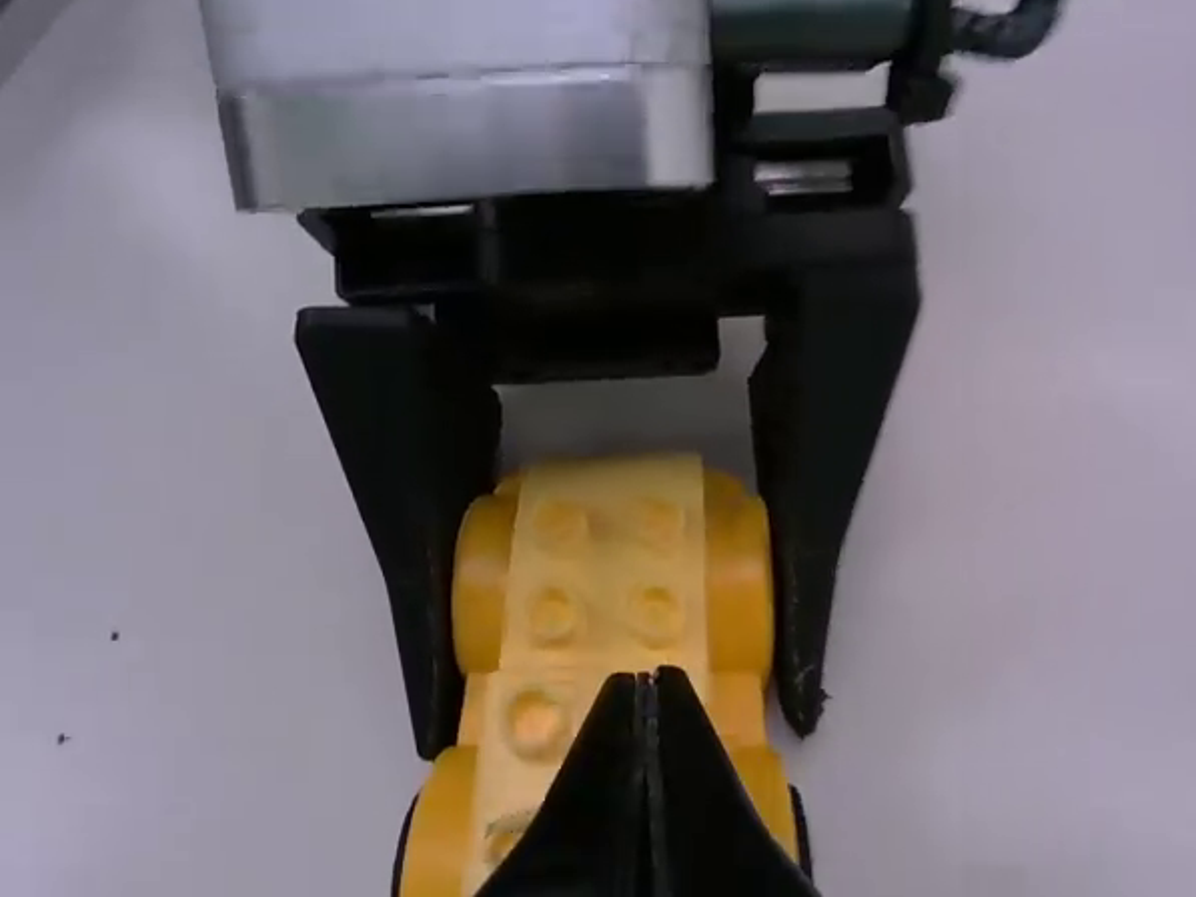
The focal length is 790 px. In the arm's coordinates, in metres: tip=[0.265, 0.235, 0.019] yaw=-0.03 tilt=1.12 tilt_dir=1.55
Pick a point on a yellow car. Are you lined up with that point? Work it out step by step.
Yellow car: at (604, 599)
Spot straight below the gripper: (654, 821)
Offset right in the picture ≈ -0.007 m
Offset up in the picture ≈ 0.024 m
Picture right, in the arm's axes = (cos(yaw), sin(yaw)) = (cos(-0.03), sin(-0.03)) = (1.000, -0.030)
Picture up, in the arm's axes = (-sin(yaw), cos(yaw)) = (0.030, 1.000)
Move = offset right · picture right + offset up · picture up = -0.007 · (1.000, -0.030) + 0.024 · (0.030, 1.000) = (-0.006, 0.024) m
Goal = tip + move = (0.265, 0.235) + (-0.006, 0.024) = (0.259, 0.259) m
Length of the move = √((-0.006)² + 0.024²) = 0.025 m
Lined up (within 0.02 m)? 0.025 ≥ 0.02, so no
